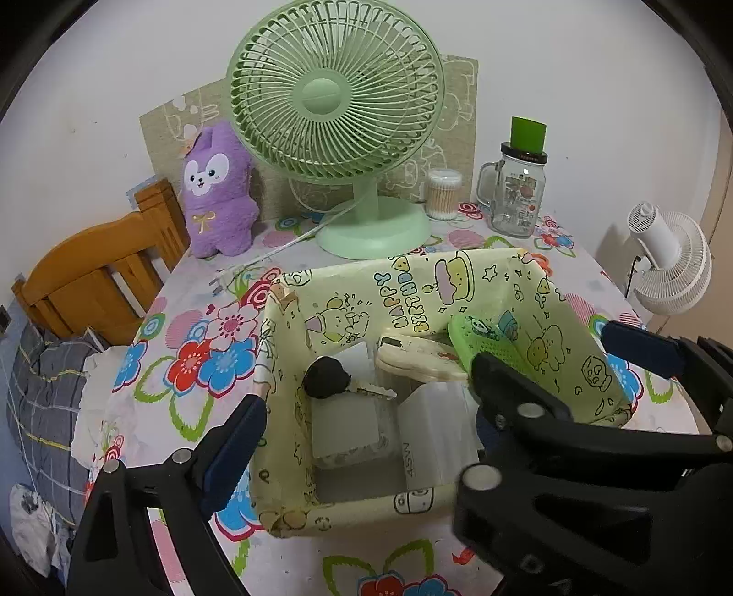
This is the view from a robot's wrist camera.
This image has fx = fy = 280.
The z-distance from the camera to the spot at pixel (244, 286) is 34.5 cm.
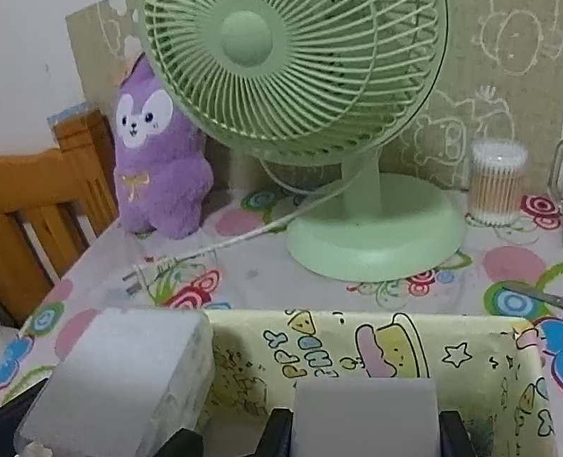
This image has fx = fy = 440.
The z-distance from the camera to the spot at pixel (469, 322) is 17.4 cm.
